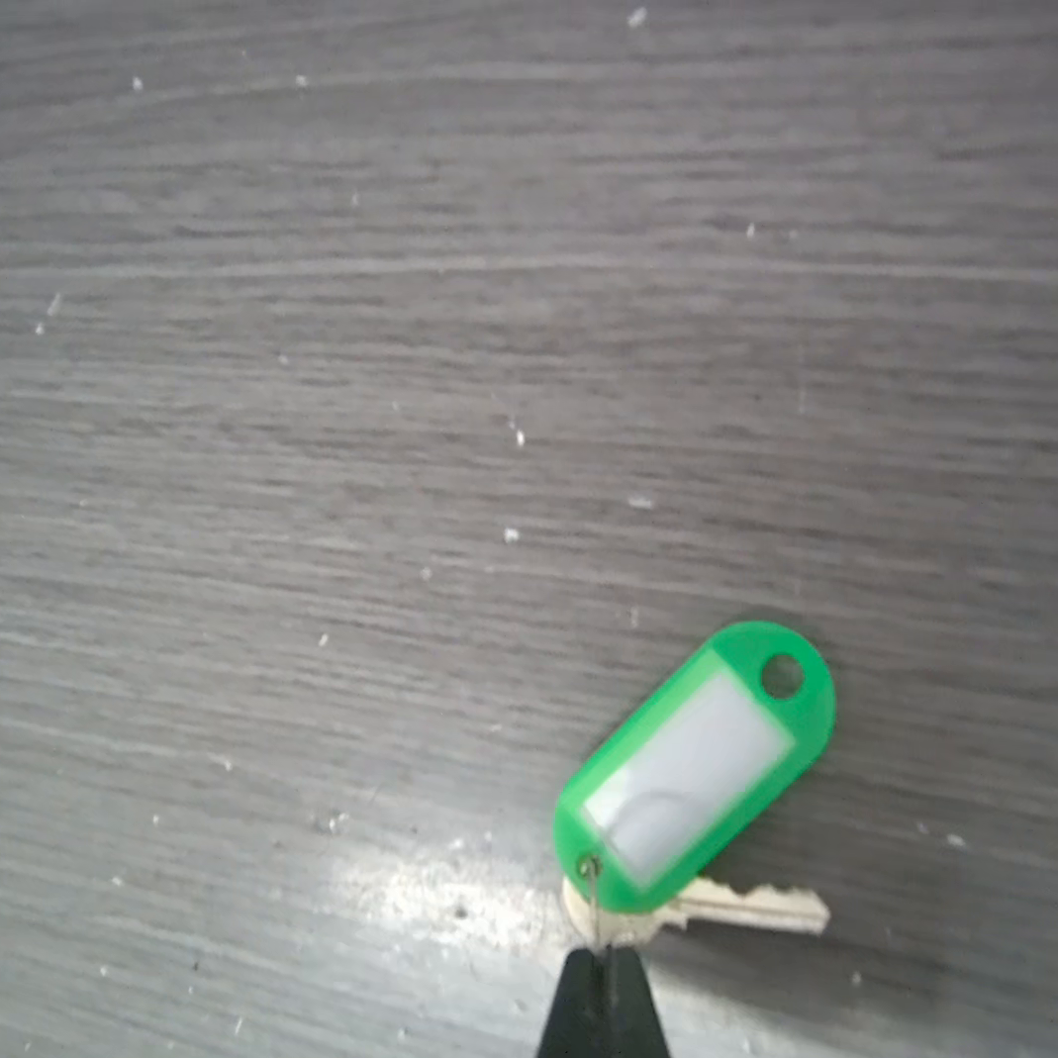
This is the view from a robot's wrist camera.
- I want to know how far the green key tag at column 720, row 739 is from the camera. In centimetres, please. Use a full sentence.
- Along the camera's viewing axis, the green key tag at column 720, row 739 is 9.5 cm out.
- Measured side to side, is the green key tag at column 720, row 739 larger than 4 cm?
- no
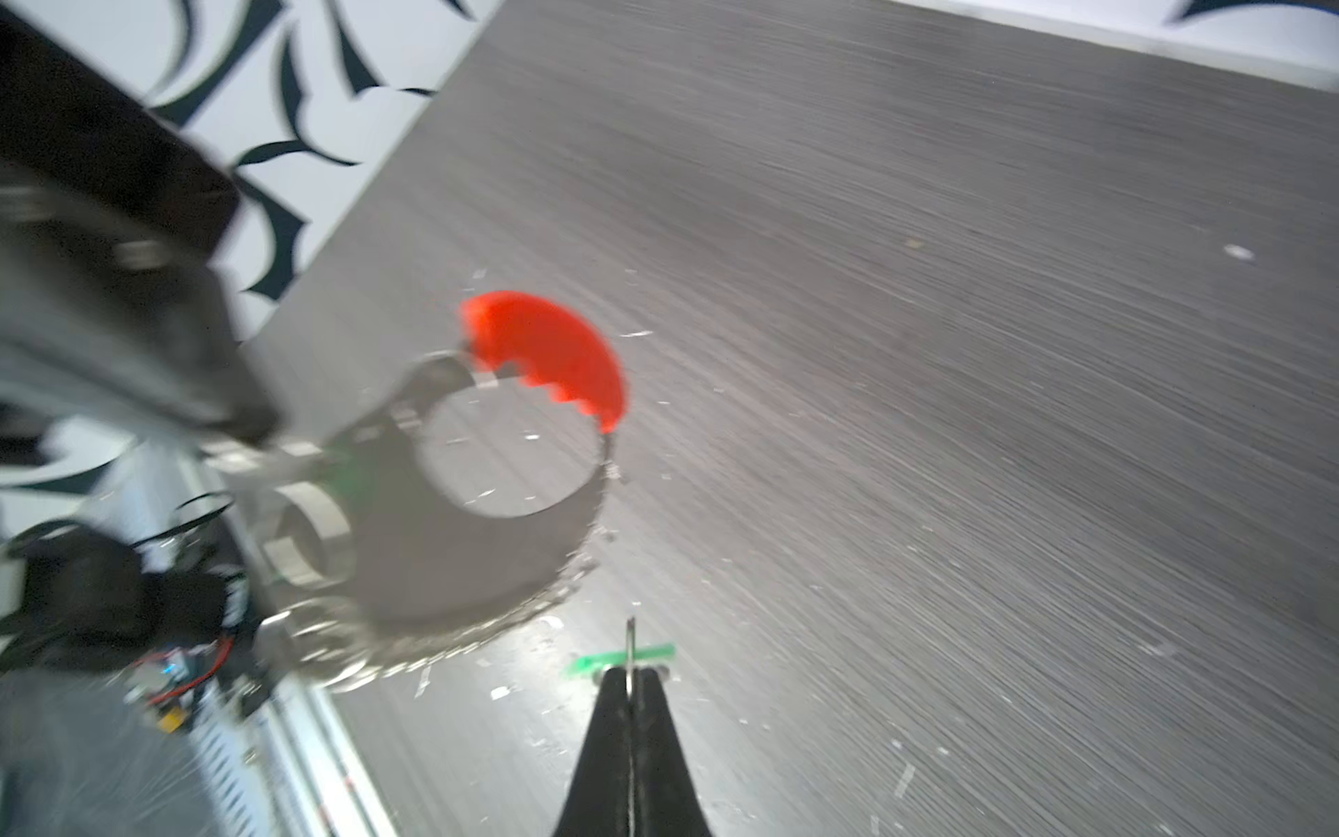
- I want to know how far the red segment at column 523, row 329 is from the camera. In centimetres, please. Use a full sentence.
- Along the camera's viewing axis, the red segment at column 523, row 329 is 14.0 cm out.
